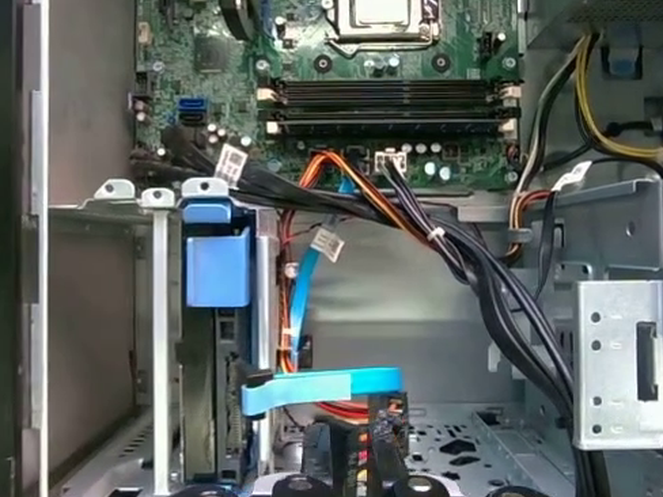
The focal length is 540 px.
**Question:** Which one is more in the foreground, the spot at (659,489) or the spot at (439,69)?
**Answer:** the spot at (659,489)

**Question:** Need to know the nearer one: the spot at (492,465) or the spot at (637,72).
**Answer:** the spot at (492,465)

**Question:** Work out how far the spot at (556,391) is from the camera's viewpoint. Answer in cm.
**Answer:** approximately 22.9 centimetres

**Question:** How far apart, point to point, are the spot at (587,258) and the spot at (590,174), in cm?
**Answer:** approximately 10.8 centimetres

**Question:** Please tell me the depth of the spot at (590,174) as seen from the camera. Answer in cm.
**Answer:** approximately 34.3 centimetres

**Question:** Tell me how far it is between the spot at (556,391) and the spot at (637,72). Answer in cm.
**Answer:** approximately 23.9 centimetres

